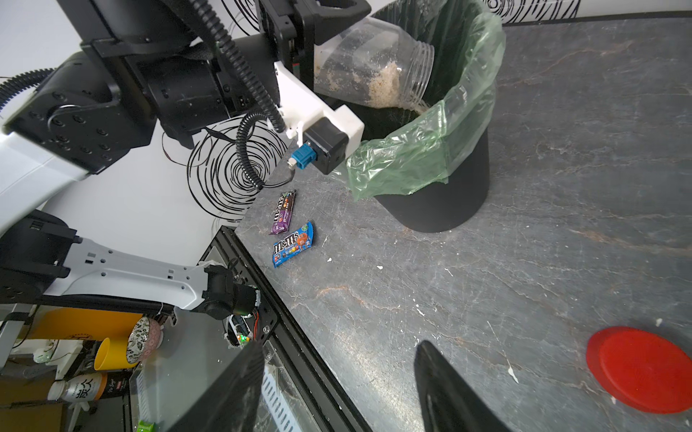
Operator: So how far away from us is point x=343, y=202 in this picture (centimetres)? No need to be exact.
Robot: 55 centimetres
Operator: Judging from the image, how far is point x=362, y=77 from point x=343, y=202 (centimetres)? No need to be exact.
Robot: 33 centimetres
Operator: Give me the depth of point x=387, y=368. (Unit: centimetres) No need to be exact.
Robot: 38 centimetres
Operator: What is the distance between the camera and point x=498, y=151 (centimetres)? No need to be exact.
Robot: 40 centimetres
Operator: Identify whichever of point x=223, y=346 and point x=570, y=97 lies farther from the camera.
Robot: point x=223, y=346
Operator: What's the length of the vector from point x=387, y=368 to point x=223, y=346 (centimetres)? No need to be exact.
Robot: 42 centimetres
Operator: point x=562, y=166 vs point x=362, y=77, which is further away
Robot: point x=562, y=166
